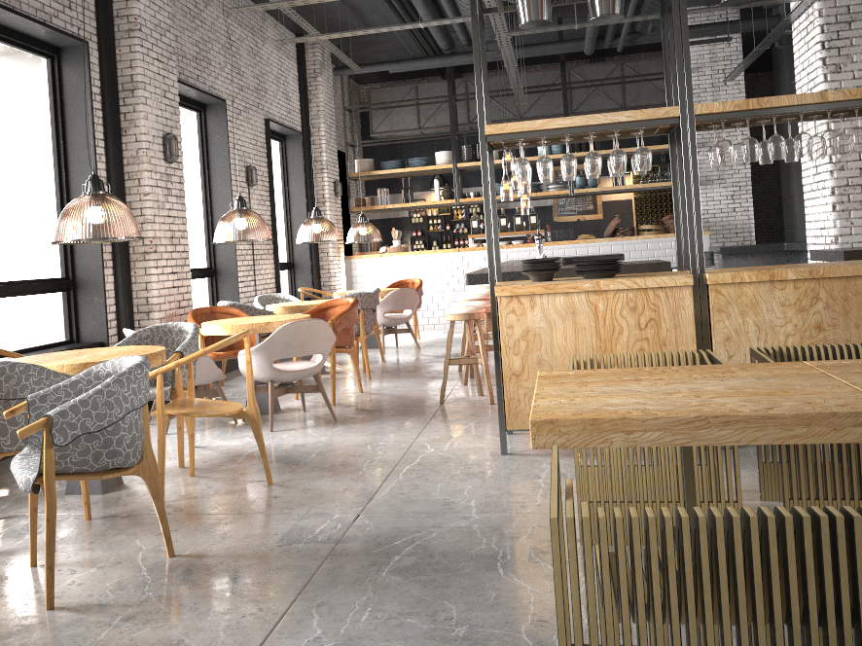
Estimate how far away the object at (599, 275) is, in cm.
542.4
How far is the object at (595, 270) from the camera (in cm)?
542.4
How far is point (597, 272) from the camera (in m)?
5.402
